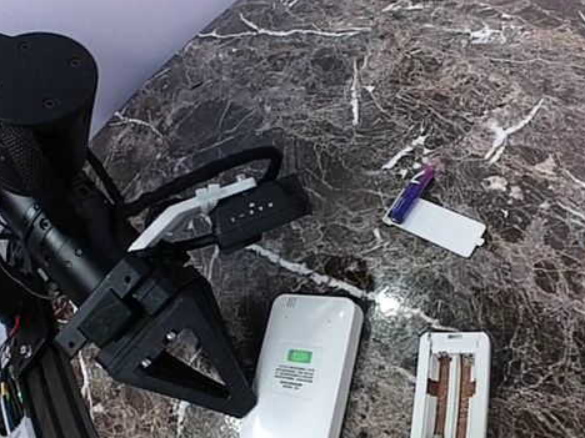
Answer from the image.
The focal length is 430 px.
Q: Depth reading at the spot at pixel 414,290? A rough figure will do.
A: 237 mm
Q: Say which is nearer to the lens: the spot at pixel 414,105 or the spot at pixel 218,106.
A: the spot at pixel 414,105
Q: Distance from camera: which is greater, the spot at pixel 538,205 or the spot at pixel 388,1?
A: the spot at pixel 388,1
